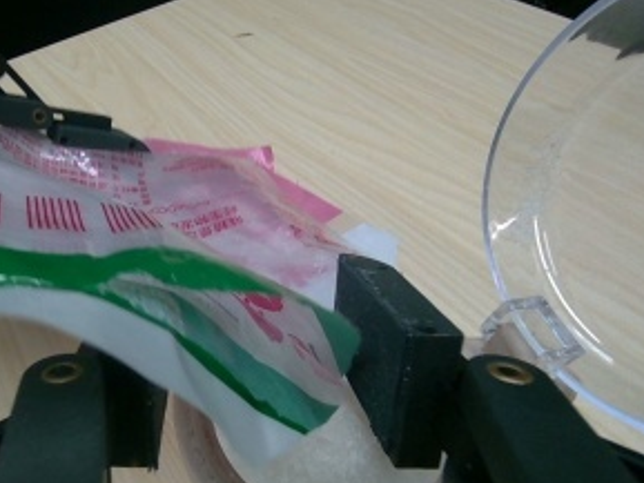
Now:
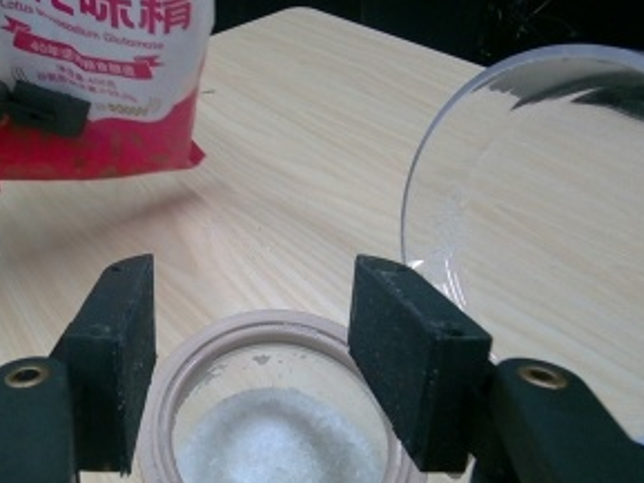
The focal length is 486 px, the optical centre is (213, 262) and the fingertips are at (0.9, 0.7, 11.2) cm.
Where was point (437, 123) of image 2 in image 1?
[537, 68]
